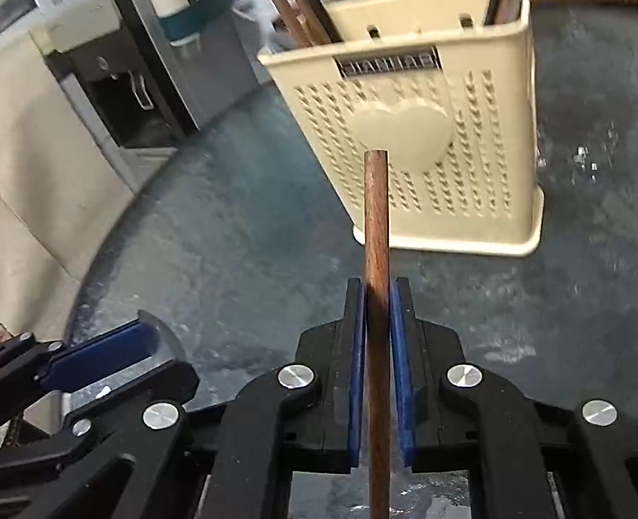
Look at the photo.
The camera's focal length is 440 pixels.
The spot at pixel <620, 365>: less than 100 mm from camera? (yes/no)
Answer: No
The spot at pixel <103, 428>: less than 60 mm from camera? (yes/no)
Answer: No
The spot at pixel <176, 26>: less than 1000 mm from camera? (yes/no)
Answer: Yes
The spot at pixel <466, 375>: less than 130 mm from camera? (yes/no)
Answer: Yes
